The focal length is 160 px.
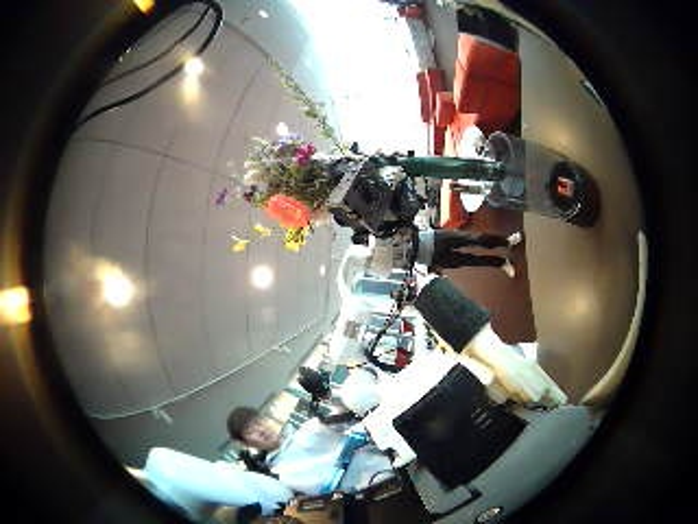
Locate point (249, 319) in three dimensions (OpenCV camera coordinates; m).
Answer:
(-1.222, 0.801, 1.881)

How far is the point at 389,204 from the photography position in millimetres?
214

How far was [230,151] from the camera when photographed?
4.700ft

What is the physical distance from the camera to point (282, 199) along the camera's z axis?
0.243m

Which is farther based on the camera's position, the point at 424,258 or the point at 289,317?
the point at 289,317

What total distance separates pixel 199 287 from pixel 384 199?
1.859 m

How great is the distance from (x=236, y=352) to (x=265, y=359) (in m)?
0.567

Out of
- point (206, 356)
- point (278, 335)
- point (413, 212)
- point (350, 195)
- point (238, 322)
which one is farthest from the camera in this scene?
point (278, 335)

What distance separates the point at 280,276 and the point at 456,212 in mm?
2923

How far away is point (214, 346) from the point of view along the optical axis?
137.1 centimetres

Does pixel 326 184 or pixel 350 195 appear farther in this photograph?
pixel 326 184

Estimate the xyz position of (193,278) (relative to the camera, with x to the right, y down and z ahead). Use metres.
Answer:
(-1.440, 0.194, 1.212)

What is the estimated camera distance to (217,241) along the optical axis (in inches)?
57.67

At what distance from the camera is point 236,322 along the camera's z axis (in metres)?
1.692

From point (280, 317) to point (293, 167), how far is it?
2608 millimetres

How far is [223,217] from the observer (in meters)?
1.517

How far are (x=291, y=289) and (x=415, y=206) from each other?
8.885 feet

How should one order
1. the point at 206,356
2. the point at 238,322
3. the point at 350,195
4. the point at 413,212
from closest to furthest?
1. the point at 350,195
2. the point at 413,212
3. the point at 206,356
4. the point at 238,322

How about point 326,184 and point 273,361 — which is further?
point 273,361

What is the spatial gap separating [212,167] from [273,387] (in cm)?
321.8

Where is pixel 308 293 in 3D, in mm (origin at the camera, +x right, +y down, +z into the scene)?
(-700, 705, 3183)

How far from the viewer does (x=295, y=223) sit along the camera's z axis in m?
0.258

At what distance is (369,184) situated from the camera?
19.0 cm
